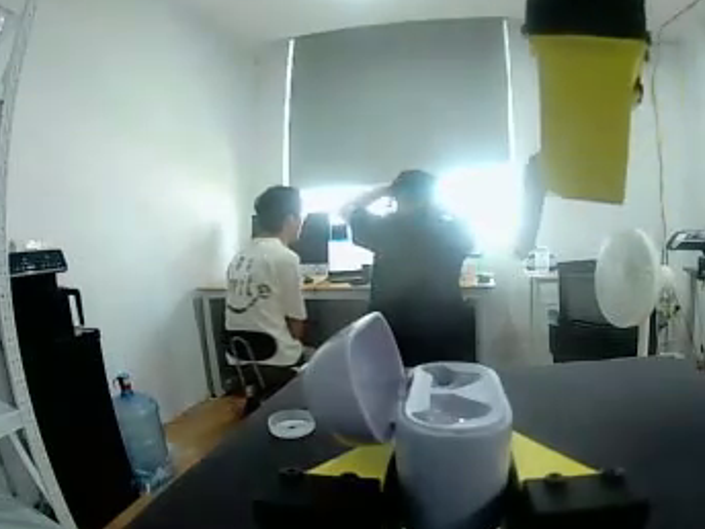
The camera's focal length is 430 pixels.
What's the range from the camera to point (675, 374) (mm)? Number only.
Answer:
520
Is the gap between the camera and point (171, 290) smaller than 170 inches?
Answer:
Yes.
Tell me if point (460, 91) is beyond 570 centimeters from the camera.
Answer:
No.
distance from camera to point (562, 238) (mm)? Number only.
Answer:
2572
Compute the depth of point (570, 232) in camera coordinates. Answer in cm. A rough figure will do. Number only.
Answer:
256
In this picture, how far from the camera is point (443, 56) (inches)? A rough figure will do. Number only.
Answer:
105
